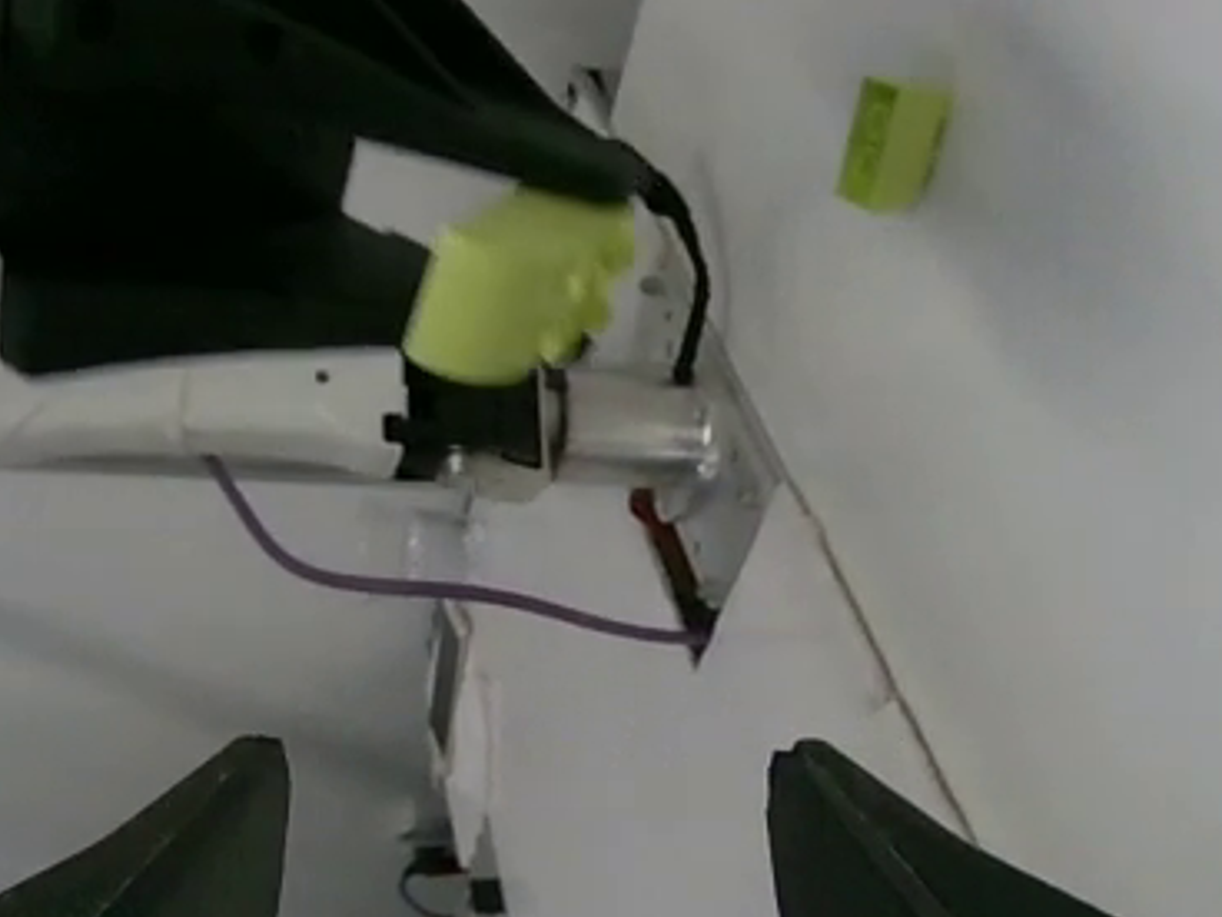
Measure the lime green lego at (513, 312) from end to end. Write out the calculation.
Real size ~ 3.9 cm
Edges: (490, 383), (552, 197)
Size in pixels = sqrt((552 - 490)**2 + (383 - 197)**2) = 196 px
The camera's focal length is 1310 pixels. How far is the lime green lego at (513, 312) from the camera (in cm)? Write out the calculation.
Distance = focal length * real size / size in pixels = 1310 * 3.9 / 196 = 26.1 cm
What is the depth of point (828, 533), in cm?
56.0
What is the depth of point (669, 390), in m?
0.66
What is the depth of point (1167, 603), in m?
0.38
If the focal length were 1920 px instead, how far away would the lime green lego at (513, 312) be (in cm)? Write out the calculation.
Distance = focal length * real size / size in pixels = 1920 * 3.9 / 196 = 38.2 cm
